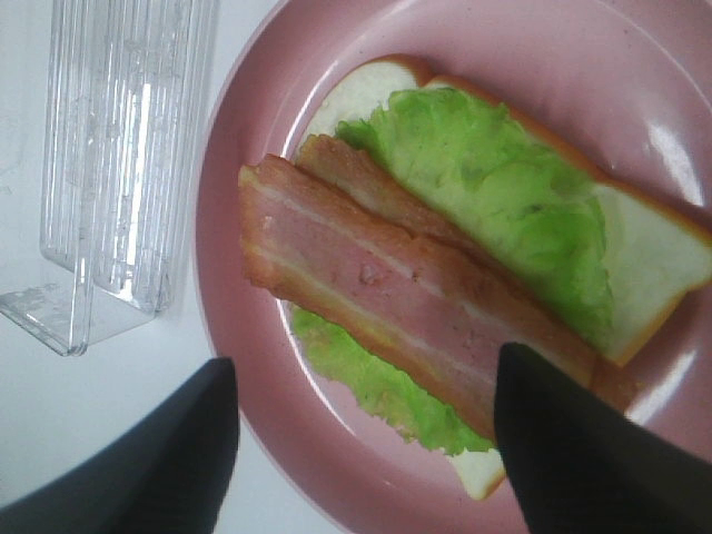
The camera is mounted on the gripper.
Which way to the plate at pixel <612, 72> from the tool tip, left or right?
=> right
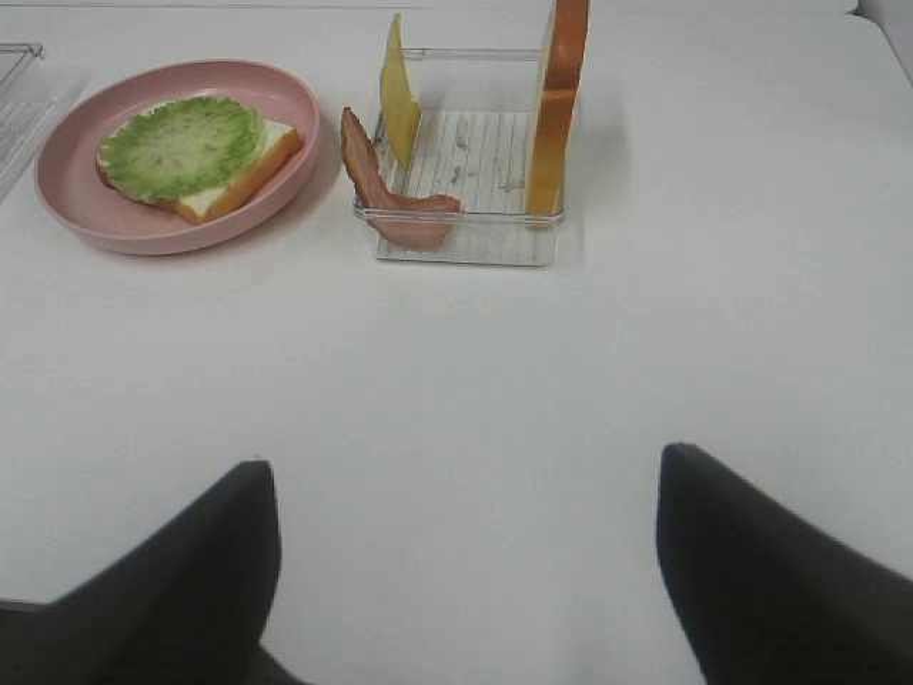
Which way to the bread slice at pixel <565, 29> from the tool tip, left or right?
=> right
